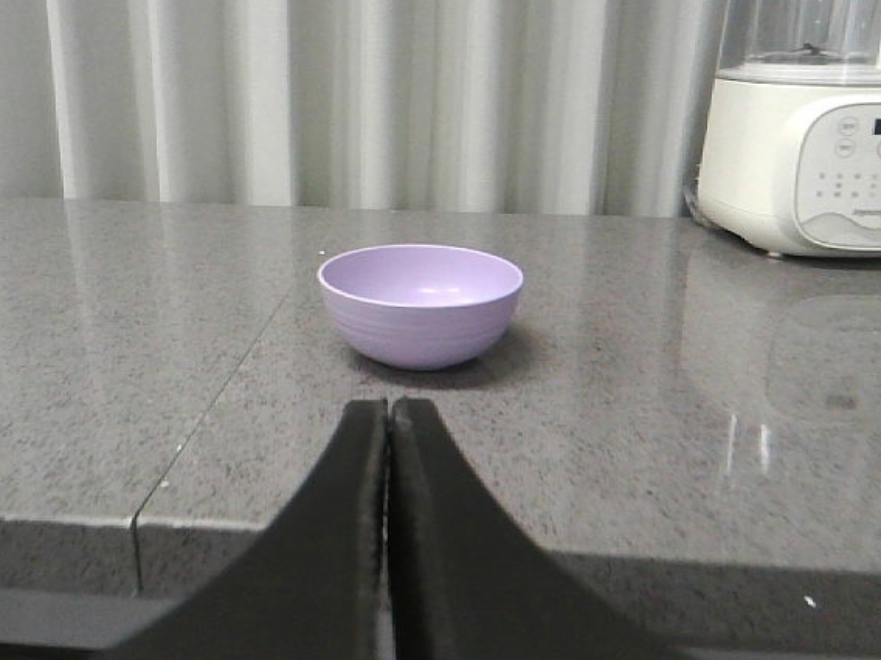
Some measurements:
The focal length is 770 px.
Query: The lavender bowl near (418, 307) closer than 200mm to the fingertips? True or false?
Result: false
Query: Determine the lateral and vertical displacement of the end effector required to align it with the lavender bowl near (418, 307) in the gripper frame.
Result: right by 18mm / down by 108mm
